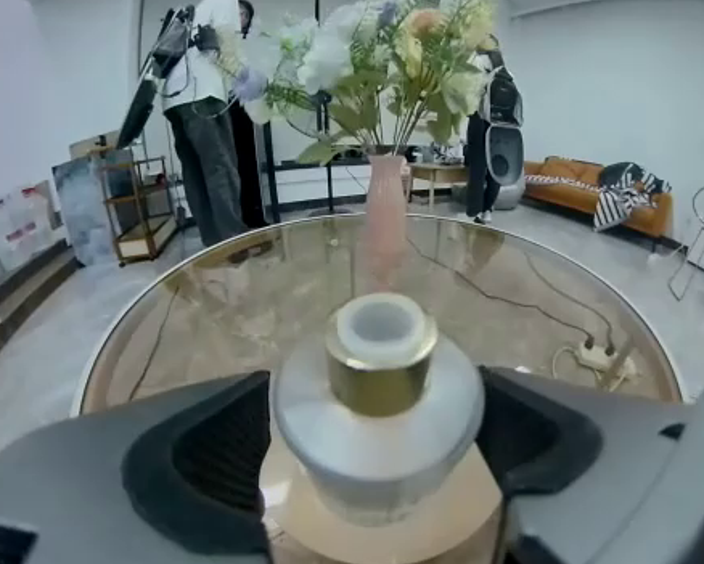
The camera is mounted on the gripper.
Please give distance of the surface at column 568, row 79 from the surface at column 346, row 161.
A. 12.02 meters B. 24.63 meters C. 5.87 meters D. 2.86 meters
D.
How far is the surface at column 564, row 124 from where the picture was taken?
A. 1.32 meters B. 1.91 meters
B.
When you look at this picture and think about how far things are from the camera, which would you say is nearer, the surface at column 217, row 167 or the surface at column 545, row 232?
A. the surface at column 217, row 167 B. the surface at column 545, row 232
A.
